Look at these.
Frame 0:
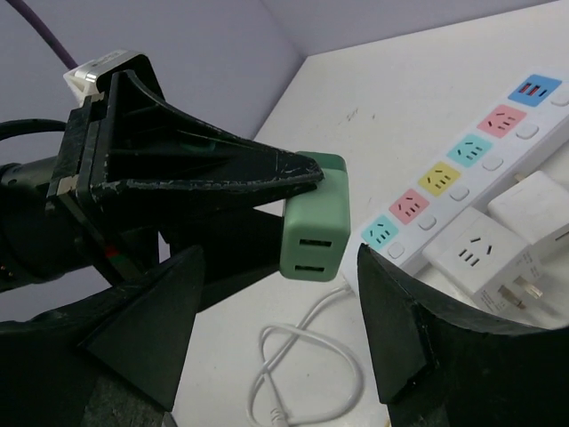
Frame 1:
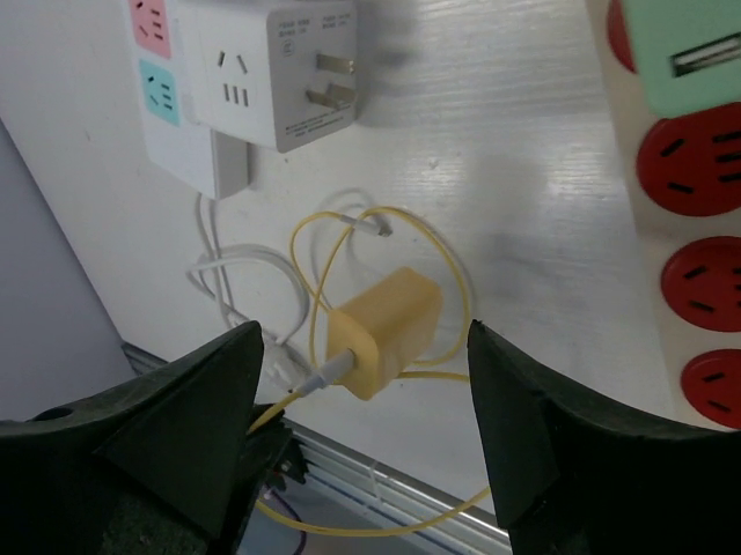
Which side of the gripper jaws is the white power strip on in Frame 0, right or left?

right

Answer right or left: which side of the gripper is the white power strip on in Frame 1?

left

